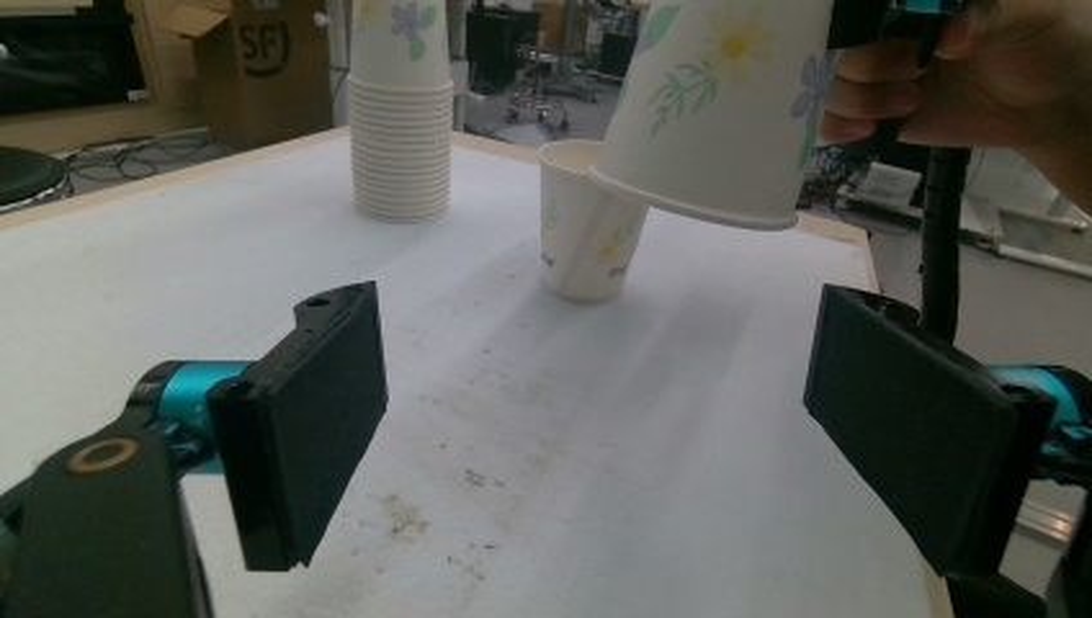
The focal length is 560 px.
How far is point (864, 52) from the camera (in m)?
0.216
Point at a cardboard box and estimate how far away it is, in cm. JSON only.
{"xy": [258, 39], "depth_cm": 216.7}
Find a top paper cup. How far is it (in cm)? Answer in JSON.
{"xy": [400, 27], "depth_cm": 34.4}
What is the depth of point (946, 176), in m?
0.270
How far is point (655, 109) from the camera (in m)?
0.155
